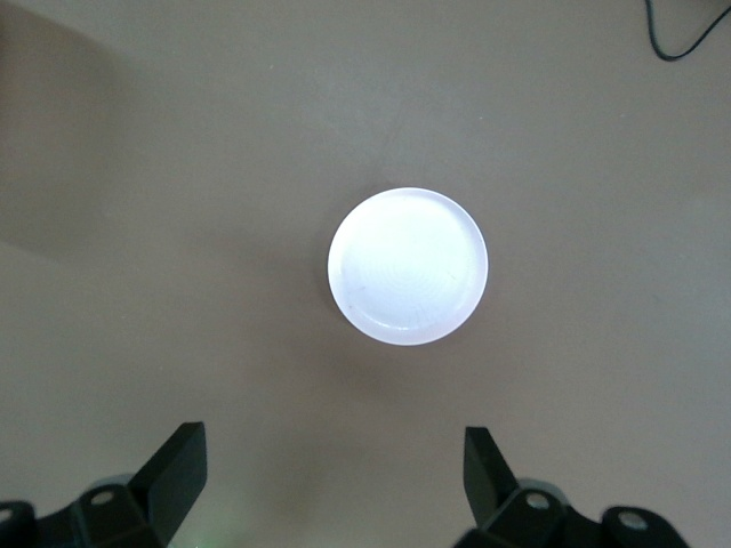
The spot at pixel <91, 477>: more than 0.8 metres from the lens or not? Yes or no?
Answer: no
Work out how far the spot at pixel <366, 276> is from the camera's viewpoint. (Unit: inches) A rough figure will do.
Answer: approximately 21 inches
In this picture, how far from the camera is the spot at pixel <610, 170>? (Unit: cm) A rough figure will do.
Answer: approximately 51 centimetres
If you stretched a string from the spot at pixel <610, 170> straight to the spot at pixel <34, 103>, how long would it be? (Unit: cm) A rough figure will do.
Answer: approximately 67 centimetres
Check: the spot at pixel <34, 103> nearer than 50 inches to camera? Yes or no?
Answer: yes
